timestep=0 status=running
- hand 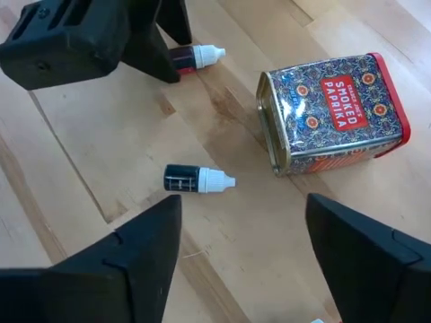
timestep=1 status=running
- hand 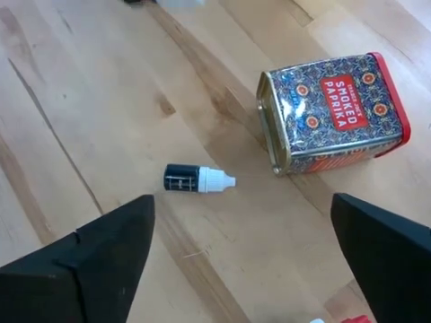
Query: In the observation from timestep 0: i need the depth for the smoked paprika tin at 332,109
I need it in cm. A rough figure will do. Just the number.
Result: 18
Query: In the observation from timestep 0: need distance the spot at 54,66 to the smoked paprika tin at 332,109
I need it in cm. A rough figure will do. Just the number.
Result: 15
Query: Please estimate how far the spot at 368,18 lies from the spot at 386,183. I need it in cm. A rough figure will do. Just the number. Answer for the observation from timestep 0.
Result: 15
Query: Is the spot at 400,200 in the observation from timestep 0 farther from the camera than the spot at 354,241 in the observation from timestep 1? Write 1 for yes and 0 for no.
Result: 1
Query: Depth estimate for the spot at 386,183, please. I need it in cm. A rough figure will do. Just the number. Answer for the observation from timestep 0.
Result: 21
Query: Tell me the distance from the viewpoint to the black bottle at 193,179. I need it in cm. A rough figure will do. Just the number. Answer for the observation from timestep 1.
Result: 20
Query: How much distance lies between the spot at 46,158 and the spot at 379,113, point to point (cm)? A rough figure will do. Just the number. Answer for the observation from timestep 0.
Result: 23
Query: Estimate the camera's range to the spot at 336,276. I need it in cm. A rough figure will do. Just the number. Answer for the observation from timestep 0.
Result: 8
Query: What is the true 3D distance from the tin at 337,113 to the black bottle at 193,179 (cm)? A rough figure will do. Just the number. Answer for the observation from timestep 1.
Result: 10
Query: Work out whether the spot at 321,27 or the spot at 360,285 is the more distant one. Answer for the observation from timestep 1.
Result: spot at 321,27
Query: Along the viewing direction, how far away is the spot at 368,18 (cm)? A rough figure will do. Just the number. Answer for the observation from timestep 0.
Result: 25
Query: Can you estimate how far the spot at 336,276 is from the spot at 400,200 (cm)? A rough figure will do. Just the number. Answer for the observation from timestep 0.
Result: 16
